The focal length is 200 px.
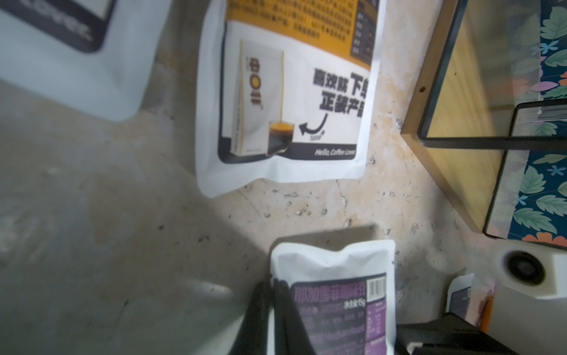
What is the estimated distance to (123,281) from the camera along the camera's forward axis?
63mm

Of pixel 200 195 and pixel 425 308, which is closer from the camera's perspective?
pixel 200 195

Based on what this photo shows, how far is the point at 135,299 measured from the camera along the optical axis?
6.5cm

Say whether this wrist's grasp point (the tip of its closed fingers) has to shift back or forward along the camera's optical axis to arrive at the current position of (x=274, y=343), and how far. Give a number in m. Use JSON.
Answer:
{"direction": "back", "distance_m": 0.032}

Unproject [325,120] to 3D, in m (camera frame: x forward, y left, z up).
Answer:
(0.084, -0.021, 0.023)

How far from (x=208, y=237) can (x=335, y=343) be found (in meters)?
0.085

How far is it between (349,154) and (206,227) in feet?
0.244

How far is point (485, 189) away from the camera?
0.818 feet

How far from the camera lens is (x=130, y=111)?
0.055 m

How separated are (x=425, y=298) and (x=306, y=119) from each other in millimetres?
229

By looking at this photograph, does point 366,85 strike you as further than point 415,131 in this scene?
No

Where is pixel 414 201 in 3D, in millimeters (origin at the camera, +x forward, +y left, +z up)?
(161, -114, -17)

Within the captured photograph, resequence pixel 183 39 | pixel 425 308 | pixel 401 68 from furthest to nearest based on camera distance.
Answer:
1. pixel 425 308
2. pixel 401 68
3. pixel 183 39

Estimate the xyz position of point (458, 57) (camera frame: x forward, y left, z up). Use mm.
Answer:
(158, -147, 90)

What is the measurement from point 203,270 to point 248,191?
0.032 metres

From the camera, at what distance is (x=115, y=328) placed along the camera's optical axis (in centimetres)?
6.3

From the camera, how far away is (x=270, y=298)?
8.3 centimetres

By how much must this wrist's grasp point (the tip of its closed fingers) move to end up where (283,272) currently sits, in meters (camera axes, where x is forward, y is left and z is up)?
(-0.005, -0.004, 0.011)

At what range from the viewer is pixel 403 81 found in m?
0.131

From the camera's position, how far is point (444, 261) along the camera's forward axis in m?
0.217

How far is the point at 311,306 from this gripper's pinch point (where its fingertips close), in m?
0.019

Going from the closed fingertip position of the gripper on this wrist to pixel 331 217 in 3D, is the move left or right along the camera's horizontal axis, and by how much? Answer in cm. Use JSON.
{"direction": "right", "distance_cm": 3.1}

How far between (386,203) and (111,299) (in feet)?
0.499

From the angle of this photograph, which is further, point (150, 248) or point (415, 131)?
point (415, 131)

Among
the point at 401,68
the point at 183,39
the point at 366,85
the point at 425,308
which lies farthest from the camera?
the point at 425,308

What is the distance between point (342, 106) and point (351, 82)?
10 millimetres

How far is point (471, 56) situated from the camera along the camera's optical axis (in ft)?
0.569
